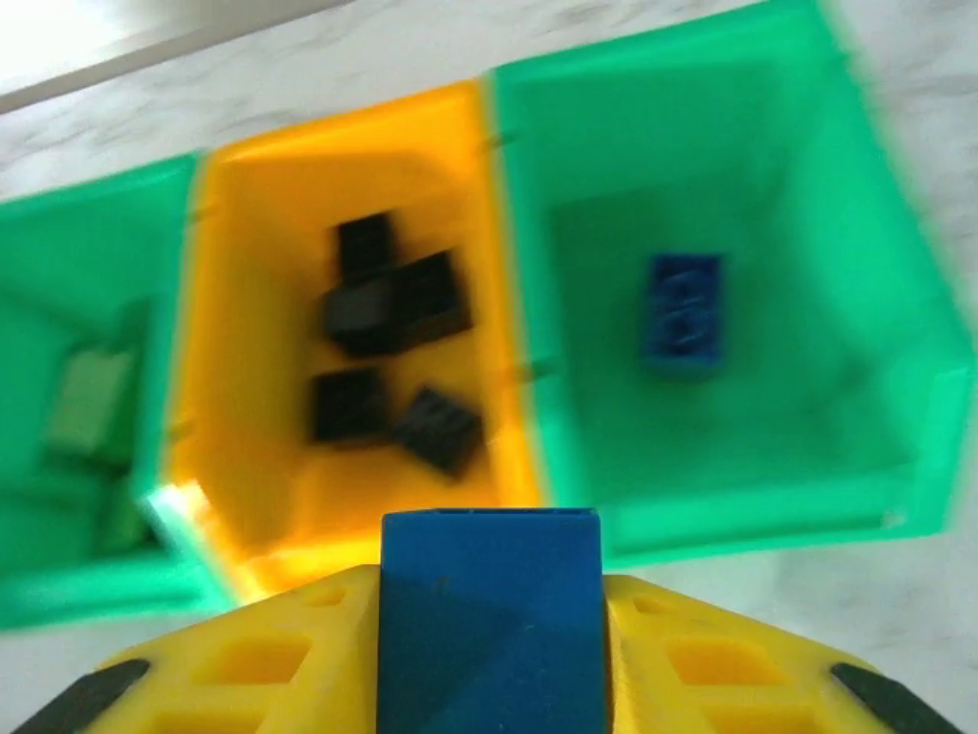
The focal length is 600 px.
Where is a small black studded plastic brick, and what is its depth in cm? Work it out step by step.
Pixel: (439, 428)
Opposite edges: (406, 411), (473, 451)
Apparent span = √((473 - 406)² + (451 - 411)²) = 78 px
Real span ≈ 3.2 cm
Depth = focal length · real span / apparent span = 600 · 3.2 / 78 = 24.6 cm
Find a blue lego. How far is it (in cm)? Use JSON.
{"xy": [491, 643], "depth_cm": 8.0}
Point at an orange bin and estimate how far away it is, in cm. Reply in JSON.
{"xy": [283, 511], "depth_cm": 24.3}
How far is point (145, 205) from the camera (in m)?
0.261
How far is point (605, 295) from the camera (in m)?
0.268
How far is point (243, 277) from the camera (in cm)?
24.2
